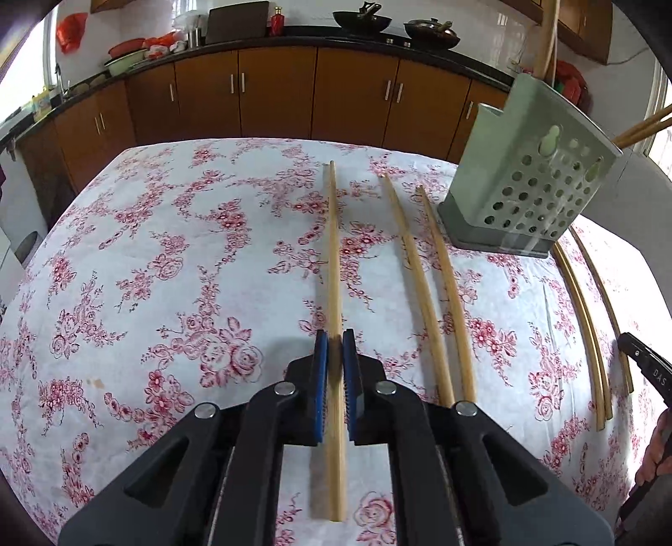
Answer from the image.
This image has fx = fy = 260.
the spot at (514, 327) depth (from camera) = 14 cm
far object the spot at (495, 387) vs the spot at (148, 264) = the spot at (148, 264)
depth of the spot at (172, 448) = 4 cm
camera range to the spot at (526, 339) = 14 cm
greater camera distance (the spot at (188, 315), the spot at (468, 166)) = the spot at (468, 166)
